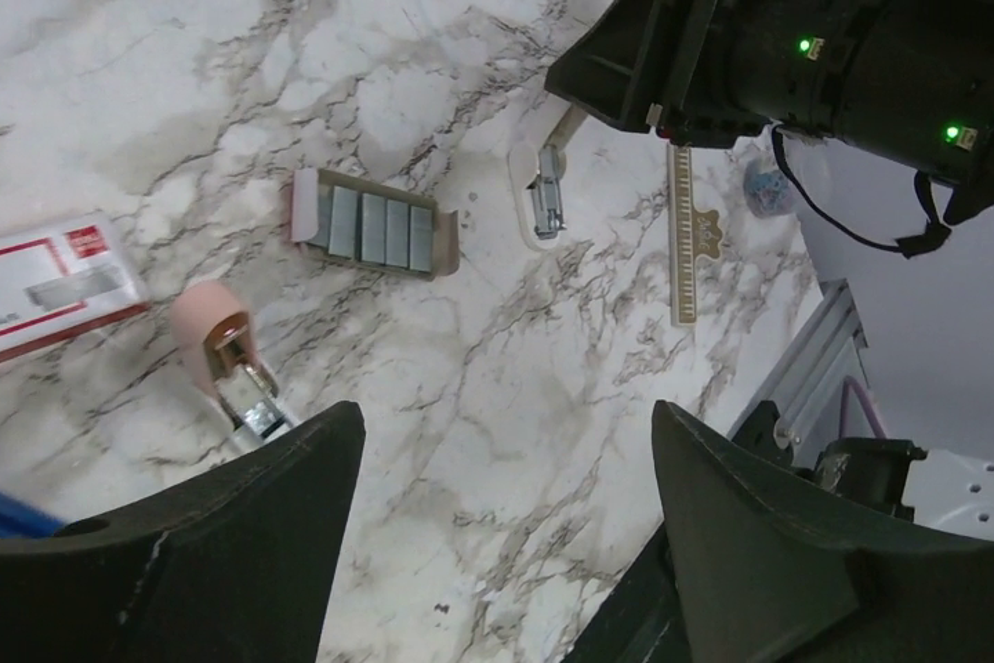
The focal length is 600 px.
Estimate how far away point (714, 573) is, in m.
0.101
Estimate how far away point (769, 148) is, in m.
0.592
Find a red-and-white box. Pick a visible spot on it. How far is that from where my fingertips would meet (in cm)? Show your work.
Where the fingertips would meet: at (505, 414), depth: about 14.9 cm
Red-and-white box: at (43, 283), depth: about 20.9 cm
Ahead = object depth - fingertip depth = 20.9 - 14.9 = 6.0 cm
Right of the fingertips: about -16.6 cm
Down from the fingertips: about -3.8 cm
Straight-line distance = sqrt(ahead^2 + right^2 + down^2) = sqrt(6.0^2 + (-16.6)^2 + (-3.8)^2) = 18.1 cm
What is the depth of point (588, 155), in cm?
41.9
